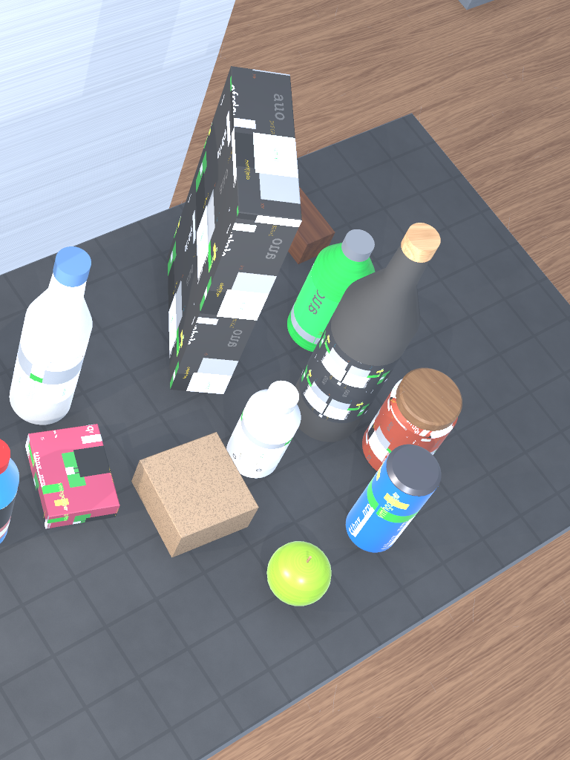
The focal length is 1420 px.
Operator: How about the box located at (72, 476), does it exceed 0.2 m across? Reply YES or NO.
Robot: NO
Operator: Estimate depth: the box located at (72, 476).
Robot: 1.32 m
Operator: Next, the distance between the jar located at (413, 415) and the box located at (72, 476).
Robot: 0.33 m
